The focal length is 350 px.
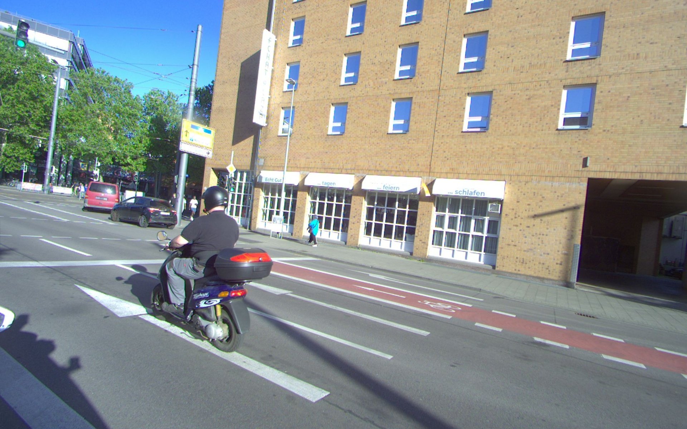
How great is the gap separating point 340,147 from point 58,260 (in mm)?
14905

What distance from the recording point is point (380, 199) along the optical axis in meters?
22.4

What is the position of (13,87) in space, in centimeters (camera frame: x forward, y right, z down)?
(4595, -4314, -1709)

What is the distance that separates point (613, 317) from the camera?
974 centimetres

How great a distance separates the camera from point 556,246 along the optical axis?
14.4 metres

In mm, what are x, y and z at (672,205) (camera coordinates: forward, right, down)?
(18639, 17307, -979)

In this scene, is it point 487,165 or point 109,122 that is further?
point 109,122

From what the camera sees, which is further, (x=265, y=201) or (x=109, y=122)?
(x=109, y=122)

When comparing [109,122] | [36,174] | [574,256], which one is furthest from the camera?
[36,174]

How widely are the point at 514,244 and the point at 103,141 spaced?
202 feet

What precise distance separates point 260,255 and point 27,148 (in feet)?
245

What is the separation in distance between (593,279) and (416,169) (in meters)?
10.4

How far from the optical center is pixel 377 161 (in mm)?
18853

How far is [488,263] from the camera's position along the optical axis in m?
16.0

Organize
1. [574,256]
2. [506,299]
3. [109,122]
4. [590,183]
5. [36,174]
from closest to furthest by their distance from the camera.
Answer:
[506,299], [574,256], [590,183], [109,122], [36,174]

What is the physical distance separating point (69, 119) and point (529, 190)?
63.1 metres

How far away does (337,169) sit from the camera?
2014 centimetres

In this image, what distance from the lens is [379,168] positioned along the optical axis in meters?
18.8

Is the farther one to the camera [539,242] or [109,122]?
[109,122]

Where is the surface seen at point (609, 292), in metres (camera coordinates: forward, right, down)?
(13.71, 10.29, 2.55)

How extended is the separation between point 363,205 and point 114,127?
177 ft

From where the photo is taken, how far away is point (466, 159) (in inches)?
649

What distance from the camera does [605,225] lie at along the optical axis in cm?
2705
